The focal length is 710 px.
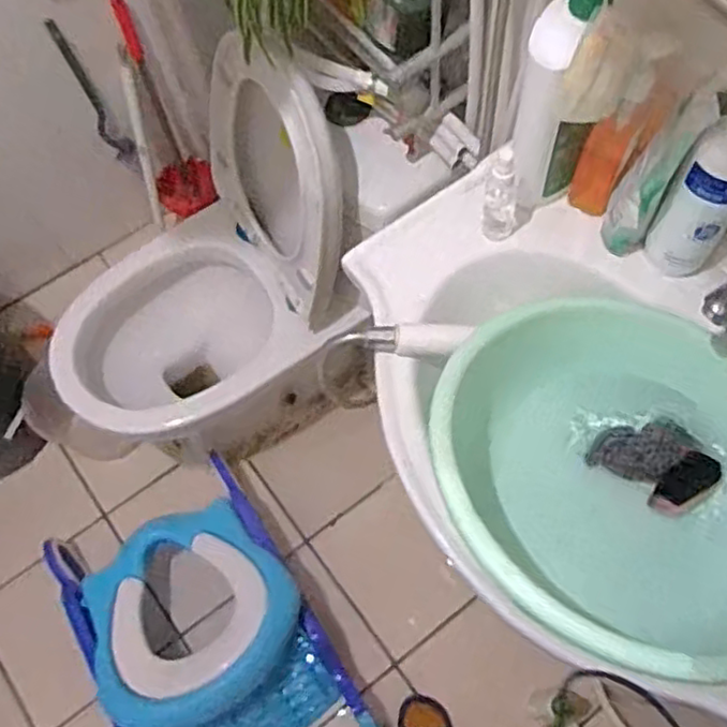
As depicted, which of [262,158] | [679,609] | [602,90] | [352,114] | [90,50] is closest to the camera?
[602,90]

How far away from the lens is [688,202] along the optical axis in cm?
67.3

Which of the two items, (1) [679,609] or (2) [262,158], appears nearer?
(1) [679,609]

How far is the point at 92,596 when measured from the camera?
53.67 inches

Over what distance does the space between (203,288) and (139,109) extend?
0.411 meters

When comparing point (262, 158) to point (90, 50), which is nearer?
point (262, 158)

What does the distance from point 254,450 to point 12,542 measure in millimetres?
538

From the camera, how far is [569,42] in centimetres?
59.2

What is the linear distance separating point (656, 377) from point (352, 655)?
38.76 inches

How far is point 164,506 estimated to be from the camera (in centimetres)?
161.3

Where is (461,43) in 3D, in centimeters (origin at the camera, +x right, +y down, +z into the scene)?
(12.4, -39.7, 89.2)

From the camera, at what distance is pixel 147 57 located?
1.473 m

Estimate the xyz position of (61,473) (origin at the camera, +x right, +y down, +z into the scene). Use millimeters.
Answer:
(-653, 242, 1602)

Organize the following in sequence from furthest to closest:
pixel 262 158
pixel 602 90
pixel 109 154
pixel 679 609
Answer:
pixel 109 154 → pixel 262 158 → pixel 679 609 → pixel 602 90

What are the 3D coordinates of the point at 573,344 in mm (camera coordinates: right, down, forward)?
(215, -19, 717)

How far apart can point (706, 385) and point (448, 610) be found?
3.030 feet

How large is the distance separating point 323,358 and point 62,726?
0.916 meters

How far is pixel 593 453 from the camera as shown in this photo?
692mm

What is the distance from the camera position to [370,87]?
3.180 feet

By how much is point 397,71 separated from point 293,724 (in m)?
1.160

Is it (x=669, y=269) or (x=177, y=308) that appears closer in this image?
(x=669, y=269)

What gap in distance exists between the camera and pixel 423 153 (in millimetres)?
1035

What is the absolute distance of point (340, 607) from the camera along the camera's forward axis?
148.0 centimetres
